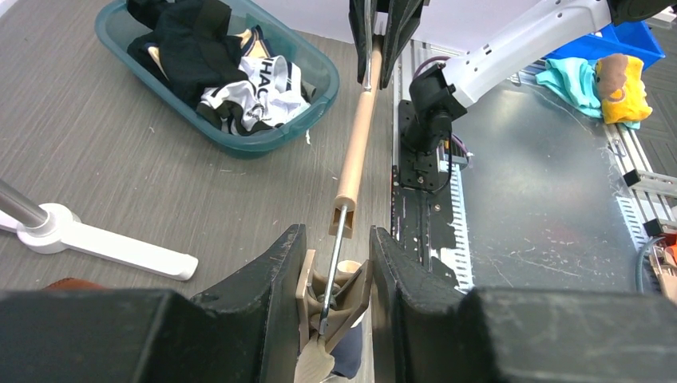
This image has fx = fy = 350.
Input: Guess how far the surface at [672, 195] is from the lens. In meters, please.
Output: Somewhere near 0.715 m.
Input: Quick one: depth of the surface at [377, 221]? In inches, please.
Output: Maybe 21.4 in.
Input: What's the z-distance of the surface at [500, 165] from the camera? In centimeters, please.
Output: About 65.7 cm.
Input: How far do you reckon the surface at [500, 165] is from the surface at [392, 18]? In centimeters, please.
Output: It's about 49.7 cm.
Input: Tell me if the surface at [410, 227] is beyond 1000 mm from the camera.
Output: no
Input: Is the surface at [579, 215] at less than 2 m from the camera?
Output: yes
